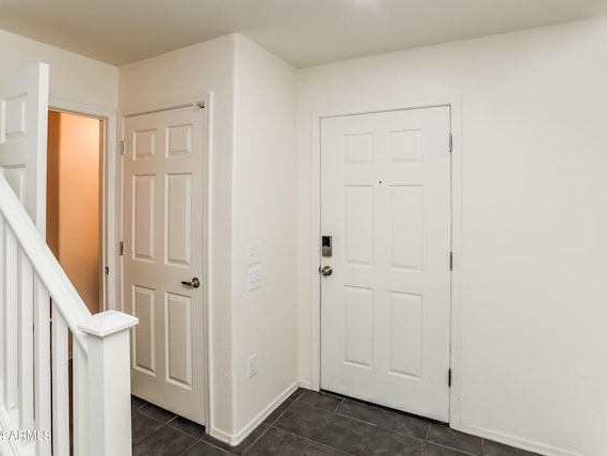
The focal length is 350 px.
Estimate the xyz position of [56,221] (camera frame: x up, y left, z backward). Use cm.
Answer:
(6, 212, -314)

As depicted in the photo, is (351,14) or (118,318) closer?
(118,318)

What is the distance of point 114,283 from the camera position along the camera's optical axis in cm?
264

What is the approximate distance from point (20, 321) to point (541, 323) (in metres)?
2.45

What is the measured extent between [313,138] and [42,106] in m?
1.57

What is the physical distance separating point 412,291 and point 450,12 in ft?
5.25

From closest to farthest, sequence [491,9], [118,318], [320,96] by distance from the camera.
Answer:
1. [118,318]
2. [491,9]
3. [320,96]

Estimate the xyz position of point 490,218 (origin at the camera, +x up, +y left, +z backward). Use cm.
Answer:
(6, -111, -205)

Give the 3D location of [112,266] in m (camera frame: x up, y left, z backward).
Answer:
(-0.28, 1.39, -2.64)

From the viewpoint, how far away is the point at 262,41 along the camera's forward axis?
217 centimetres

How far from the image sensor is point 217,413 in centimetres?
217

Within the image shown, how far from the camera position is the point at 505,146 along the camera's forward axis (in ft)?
6.55

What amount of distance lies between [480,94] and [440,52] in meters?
0.37

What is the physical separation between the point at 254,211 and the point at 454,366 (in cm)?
158

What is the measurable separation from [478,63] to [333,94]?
3.07ft

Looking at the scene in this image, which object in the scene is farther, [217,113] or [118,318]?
[217,113]

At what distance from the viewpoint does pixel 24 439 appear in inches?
50.8

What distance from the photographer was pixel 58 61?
230cm

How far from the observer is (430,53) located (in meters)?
2.17

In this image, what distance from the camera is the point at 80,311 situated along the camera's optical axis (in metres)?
1.18

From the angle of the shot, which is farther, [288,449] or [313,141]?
[313,141]

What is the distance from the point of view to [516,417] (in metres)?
2.01

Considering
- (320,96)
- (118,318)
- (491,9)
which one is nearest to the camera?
(118,318)
